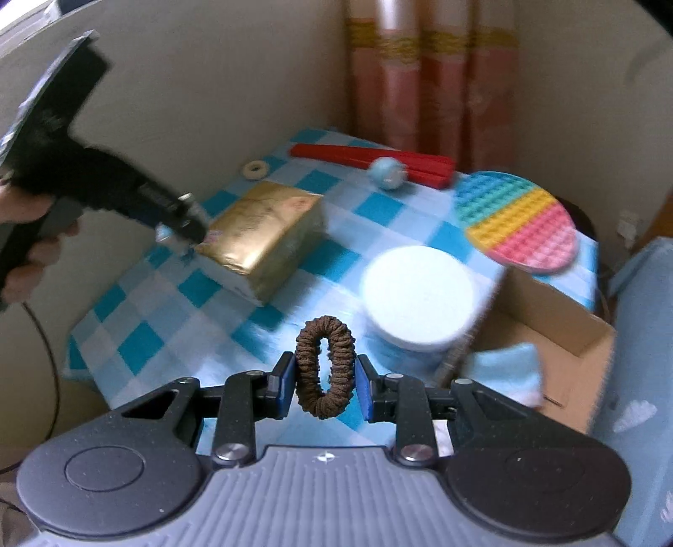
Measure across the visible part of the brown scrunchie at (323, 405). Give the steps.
True size: about 5.0 cm
Edge pixels: (325, 315), (325, 418)
Size in the image = 418 - 315 = 103 px
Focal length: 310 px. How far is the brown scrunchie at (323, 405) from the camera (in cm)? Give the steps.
Distance = focal length * true size / size in the image = 310 * 5.0 / 103 = 15.0 cm
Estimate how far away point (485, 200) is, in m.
0.387
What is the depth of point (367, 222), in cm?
39.1
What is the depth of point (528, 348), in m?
0.235
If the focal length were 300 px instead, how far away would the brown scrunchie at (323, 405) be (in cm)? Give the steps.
Distance = focal length * true size / size in the image = 300 * 5.0 / 103 = 14.6 cm
